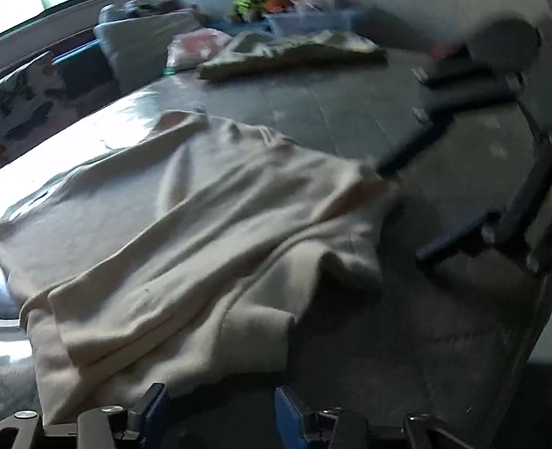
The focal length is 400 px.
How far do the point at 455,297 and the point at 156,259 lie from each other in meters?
0.178

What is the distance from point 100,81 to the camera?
6.044ft

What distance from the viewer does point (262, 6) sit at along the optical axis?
1.957 metres

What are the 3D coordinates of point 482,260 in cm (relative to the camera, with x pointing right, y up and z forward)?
(12.6, -1.6, 21.5)

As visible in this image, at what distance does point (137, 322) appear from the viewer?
0.605 ft

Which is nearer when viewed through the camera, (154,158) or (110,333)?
(110,333)

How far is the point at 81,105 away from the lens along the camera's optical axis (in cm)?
176.5

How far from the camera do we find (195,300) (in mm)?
194

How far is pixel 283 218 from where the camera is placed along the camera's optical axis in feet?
0.792

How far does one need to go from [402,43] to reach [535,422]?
6.210 ft

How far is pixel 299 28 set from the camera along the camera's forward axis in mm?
1669

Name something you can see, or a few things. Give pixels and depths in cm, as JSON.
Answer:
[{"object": "dark quilted table", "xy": [379, 364], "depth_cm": 17.2}, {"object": "cream garment", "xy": [188, 253], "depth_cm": 23.5}]

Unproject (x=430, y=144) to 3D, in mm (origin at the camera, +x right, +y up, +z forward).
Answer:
(93, 51, 223)

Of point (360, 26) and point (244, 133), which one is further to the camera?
point (360, 26)

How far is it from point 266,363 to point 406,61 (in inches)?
22.18

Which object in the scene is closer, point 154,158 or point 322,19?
point 154,158

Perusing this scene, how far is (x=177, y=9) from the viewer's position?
7.775 feet

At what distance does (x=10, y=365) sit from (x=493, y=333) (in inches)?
11.31
